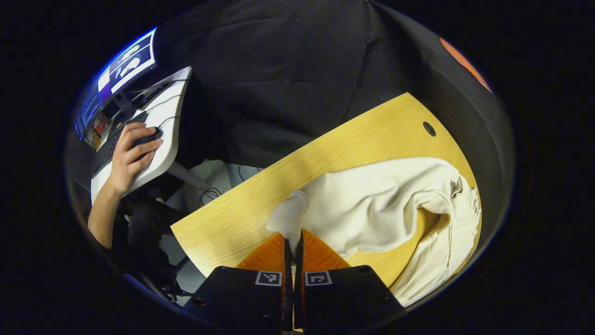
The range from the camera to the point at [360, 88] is 51.6 centimetres.
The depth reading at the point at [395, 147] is 24.0 centimetres.
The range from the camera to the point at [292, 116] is 70.6 centimetres.
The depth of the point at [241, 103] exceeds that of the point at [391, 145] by 36.2 centimetres.
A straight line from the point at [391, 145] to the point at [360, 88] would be 46.1 centimetres long.
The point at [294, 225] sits 13.5 centimetres from the camera.
